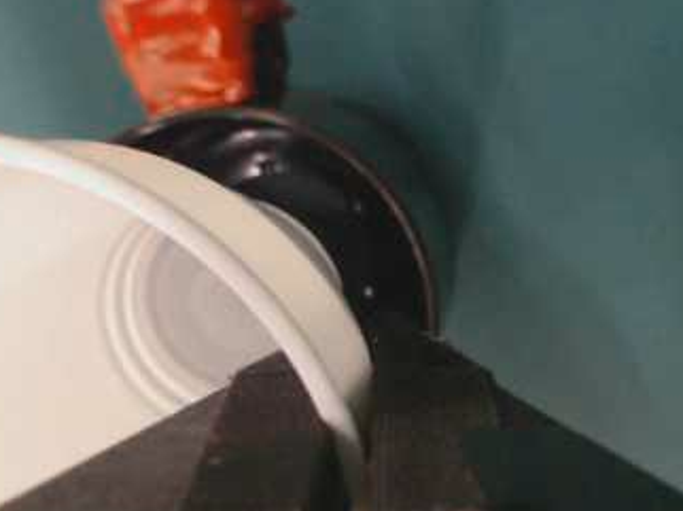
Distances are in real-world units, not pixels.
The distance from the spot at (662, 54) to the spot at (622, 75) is 0.9cm.
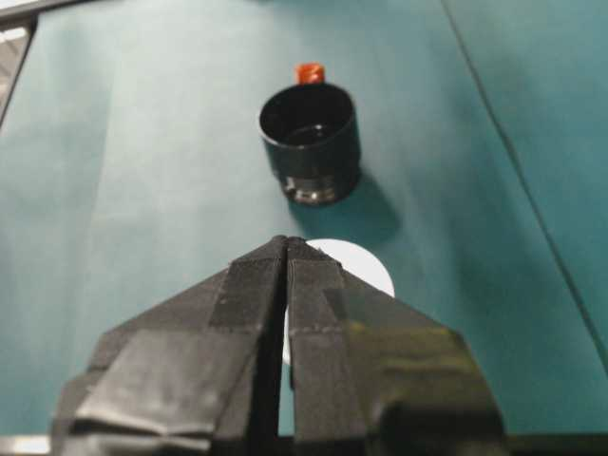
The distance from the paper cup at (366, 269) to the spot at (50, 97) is 44.5cm.
